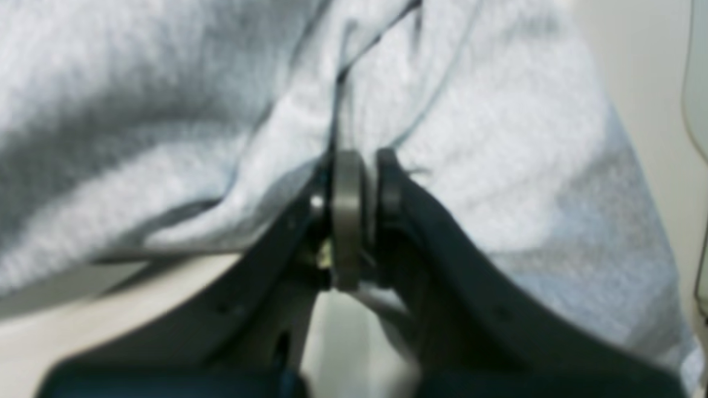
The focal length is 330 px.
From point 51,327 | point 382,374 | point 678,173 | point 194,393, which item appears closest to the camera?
point 194,393

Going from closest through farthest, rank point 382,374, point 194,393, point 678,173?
point 194,393, point 382,374, point 678,173

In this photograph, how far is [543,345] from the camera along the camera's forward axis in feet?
0.166

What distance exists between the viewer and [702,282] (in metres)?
0.220

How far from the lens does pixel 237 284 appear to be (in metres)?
0.065

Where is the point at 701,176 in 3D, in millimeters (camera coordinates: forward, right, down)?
(226, 247, -16)

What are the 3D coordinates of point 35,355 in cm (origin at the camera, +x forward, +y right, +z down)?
(11.0, -10.4, 5.1)

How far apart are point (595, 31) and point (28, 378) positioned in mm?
315

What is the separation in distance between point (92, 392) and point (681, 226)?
0.312 meters

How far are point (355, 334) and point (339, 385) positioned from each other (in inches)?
0.90

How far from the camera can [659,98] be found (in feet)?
0.705

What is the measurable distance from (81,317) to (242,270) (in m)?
0.080

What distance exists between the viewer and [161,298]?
0.112 m

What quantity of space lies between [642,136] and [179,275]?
0.274 meters

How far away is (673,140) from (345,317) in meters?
0.250

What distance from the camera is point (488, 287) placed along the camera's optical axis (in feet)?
0.203

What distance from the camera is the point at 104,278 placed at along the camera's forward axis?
0.108 m

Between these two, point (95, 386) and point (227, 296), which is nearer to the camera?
point (95, 386)

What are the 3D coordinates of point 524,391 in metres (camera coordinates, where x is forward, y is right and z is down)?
(0.039, 0.020, 0.023)

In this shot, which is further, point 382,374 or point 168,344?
point 382,374

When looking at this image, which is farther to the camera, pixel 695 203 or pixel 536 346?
pixel 695 203

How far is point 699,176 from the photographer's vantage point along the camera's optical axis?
0.225m

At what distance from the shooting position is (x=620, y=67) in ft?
0.672
